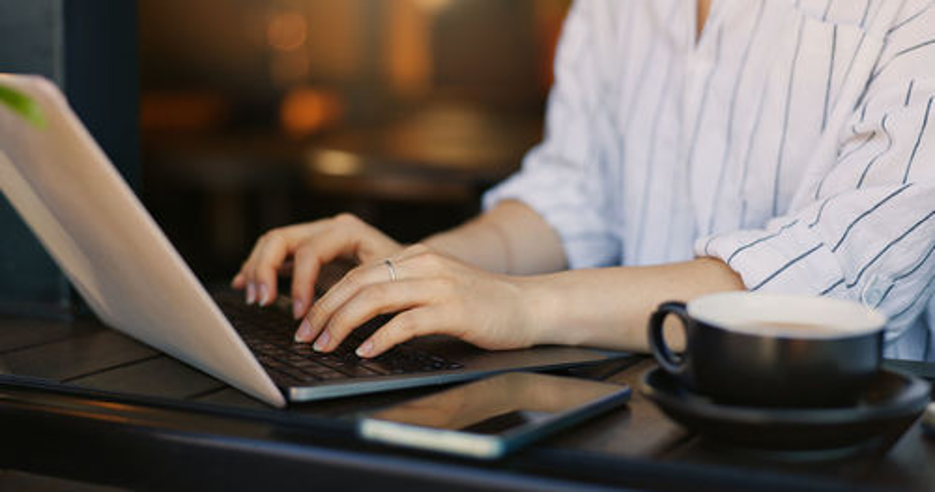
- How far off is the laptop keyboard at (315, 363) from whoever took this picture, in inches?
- The depth of the laptop keyboard at (315, 363) is 36.0 in.
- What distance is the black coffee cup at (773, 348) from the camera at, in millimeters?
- The distance between the lens and the black coffee cup at (773, 348) is 756 mm.
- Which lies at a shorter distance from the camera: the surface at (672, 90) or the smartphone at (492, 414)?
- In the depth comparison of the surface at (672, 90) and the smartphone at (492, 414), the closer one is the smartphone at (492, 414).
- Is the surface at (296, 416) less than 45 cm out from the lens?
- no
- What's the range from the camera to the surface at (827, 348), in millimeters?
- The camera sees the surface at (827, 348) at a depth of 754 mm.
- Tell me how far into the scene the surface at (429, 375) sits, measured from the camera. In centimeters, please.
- The distance between the lens and the surface at (429, 375) is 89.4 cm.
